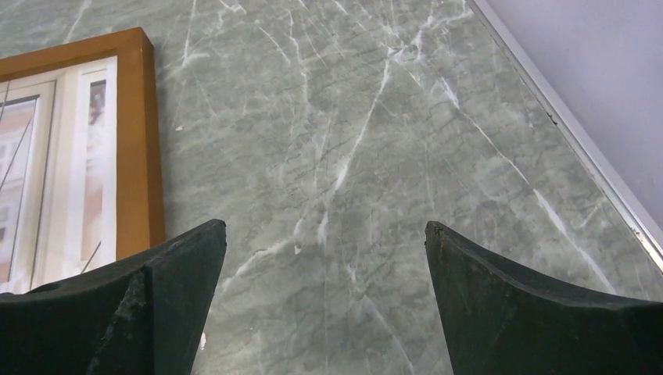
Camera-to-point at (625, 197) range?
218 mm.
Which lies at the greater depth: the point at (285, 356) or the point at (170, 350)?
The point at (285, 356).
I want to know how far the point at (303, 89) is from the camera.
268 mm.
So how far away from us is the point at (284, 260) in this picture?
206 mm.
What's farther from the viewpoint: the point at (499, 287) or the point at (500, 172)?
The point at (500, 172).
need distance the point at (285, 356) to the point at (500, 172)
176 mm.
Measure the straight-line distance from the point at (499, 287) to the point at (303, 89).
223 mm.
